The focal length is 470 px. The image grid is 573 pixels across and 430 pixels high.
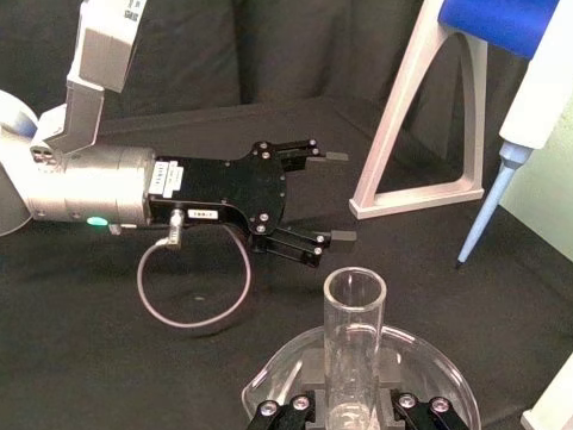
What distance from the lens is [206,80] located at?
72.3 cm

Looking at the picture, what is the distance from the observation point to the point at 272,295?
1.351 ft

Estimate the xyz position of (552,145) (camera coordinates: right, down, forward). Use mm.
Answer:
(456, -119, 777)

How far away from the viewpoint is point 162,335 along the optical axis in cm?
37.6

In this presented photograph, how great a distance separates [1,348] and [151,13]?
47.0 cm

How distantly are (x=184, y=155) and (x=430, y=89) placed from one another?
441 mm

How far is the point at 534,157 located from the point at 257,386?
0.796m

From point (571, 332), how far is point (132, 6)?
1.317 feet

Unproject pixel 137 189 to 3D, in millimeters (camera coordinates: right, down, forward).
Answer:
(-101, -17, 326)

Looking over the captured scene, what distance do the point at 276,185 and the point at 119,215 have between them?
0.112 m

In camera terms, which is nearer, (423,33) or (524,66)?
(423,33)

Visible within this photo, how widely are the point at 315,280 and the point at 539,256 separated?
0.758 ft

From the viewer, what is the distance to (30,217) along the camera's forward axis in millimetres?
349

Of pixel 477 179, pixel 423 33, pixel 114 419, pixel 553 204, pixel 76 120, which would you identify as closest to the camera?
pixel 76 120

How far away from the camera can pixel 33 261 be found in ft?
1.471

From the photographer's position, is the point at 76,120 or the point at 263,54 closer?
the point at 76,120

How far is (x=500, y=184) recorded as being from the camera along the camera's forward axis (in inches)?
12.48

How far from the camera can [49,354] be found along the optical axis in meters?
0.361

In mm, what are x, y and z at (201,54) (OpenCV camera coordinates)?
(-123, -236, 697)

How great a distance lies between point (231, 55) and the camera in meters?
0.713

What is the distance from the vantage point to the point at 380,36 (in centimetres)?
74.9

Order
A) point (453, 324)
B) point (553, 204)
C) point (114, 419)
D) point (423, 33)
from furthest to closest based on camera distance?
point (553, 204), point (423, 33), point (453, 324), point (114, 419)

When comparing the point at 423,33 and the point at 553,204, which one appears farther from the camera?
the point at 553,204
